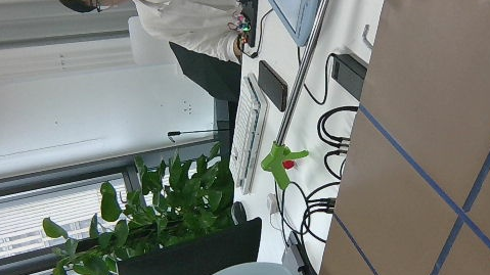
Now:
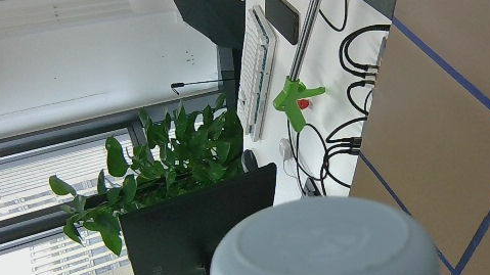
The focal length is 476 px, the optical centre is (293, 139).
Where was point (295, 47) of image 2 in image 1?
[282, 114]
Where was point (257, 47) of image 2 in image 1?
[250, 110]
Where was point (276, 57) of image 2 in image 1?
[267, 121]
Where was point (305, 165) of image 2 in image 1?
[289, 219]
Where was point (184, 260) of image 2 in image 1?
out of view
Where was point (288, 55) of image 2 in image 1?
[277, 120]
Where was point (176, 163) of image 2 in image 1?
[168, 209]
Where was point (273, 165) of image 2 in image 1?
[259, 219]
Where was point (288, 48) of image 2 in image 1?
[277, 114]
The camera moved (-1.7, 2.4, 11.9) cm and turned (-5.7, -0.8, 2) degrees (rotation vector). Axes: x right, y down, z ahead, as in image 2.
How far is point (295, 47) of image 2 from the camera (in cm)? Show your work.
Same point in image 1: (282, 114)
Lens distortion: small
Corrected for the turn = (282, 114) rotated by (5.7, 0.8, -2) degrees = (287, 66)
Disparity in y = 66 - 47 = 19 px
Pixels from centre = 66 - 139 = -73 px
Depth = (focal length × move down - pixels from centre × move ahead) / disparity = (476 × 2.4 - (-73) × 11.9) / 19 = (1142.4 - (-868.7)) / 19 = 2011.1 / 19 = 105.8 cm
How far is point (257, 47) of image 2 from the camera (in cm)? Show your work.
Same point in image 1: (250, 110)
Lens distortion: small
Corrected for the turn = (250, 110) rotated by (5.7, 0.8, -2) degrees = (254, 64)
Disparity in y = 64 - 47 = 17 px
Pixels from centre = 64 - 139 = -75 px
Depth = (focal length × move down - pixels from centre × move ahead) / disparity = (476 × 2.4 - (-75) × 11.9) / 17 = (1142.4 - (-892.5)) / 17 = 2034.9 / 17 = 119.7 cm
